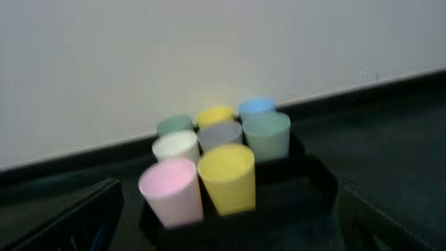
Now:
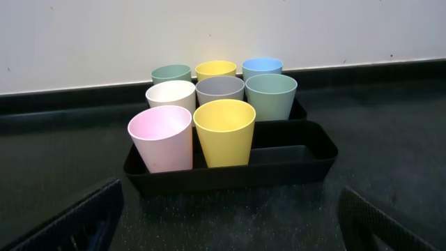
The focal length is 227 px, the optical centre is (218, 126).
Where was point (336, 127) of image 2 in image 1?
[337, 154]
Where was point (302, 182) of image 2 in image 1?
[310, 217]
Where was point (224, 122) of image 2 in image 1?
[227, 168]
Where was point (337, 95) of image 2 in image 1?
[333, 121]
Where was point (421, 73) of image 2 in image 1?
[409, 89]
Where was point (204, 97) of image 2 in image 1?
[206, 146]
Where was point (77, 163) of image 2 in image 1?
hidden
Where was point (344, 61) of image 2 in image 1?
[333, 89]
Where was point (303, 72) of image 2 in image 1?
[297, 105]
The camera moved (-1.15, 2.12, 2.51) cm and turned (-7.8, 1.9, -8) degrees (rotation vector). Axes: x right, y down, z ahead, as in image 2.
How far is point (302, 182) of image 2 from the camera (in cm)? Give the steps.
Match in image 1: (310, 217)
Lens distortion: small
With the camera's turn undone = (310, 217) rotated by (7.8, -1.9, 8) degrees = (287, 193)
Parallax in x = 287 - 302 = -15 px
Pixels from centre = 287 - 218 = 69 px
Depth = (focal length · move right - pixels from centre · move ahead) / parallax = (227 · (-1.15) - 69 · 2.51) / (-15) = (-261.05 - 173.19) / (-15) = -434.24 / (-15) = 28.9 cm
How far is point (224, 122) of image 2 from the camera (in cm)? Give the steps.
Match in image 1: (227, 168)
Lens distortion: small
With the camera's turn undone = (227, 168) rotated by (7.8, -1.9, 8) degrees = (216, 137)
Parallax in y = 137 - 122 = 15 px
Pixels from centre = 137 - 126 = 11 px
Depth = (focal length · move down - pixels from centre · move ahead) / parallax = (227 · 2.12 - 11 · 2.51) / 15 = (481.24 - 27.61) / 15 = 453.63 / 15 = 30.2 cm
